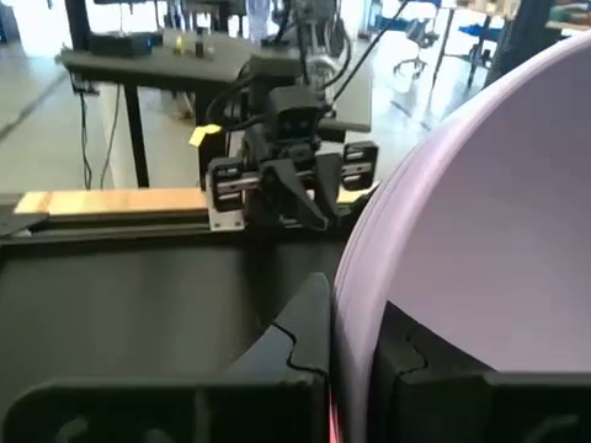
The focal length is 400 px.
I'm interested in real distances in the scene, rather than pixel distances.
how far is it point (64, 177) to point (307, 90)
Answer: 266.5 cm.
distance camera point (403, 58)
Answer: 437.1 cm.
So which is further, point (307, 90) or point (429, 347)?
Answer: Point (307, 90).
